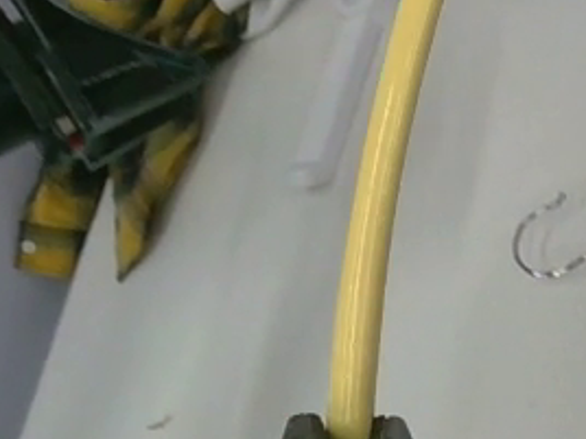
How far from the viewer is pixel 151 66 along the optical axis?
21.85 inches

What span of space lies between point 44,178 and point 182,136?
210mm

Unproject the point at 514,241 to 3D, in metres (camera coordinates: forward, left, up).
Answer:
(0.613, -0.146, -0.015)

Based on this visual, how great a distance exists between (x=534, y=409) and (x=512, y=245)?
117 millimetres

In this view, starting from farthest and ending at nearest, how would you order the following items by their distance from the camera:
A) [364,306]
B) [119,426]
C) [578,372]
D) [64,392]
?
[64,392]
[119,426]
[578,372]
[364,306]

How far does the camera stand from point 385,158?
0.441 feet

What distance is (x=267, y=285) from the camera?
76.9 cm

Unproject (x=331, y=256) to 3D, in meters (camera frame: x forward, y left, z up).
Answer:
(0.730, -0.030, -0.030)

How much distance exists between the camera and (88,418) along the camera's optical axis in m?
0.859

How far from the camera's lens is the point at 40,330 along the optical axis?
104.3 cm

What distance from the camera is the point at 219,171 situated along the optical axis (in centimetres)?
89.0

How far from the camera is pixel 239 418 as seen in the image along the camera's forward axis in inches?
28.31

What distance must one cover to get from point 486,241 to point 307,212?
0.186 m

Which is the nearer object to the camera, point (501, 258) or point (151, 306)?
point (501, 258)

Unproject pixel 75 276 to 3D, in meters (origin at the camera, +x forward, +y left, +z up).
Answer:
(0.983, 0.220, -0.060)

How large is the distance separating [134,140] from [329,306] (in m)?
0.202

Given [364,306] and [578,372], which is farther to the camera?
[578,372]

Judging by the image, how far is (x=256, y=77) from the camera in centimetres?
91.8

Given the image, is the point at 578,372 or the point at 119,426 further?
the point at 119,426

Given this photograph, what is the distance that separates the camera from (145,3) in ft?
3.180

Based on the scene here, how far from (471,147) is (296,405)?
0.737 ft

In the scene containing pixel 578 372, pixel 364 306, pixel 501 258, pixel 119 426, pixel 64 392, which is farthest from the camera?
pixel 64 392

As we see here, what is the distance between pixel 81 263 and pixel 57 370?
11.6 centimetres
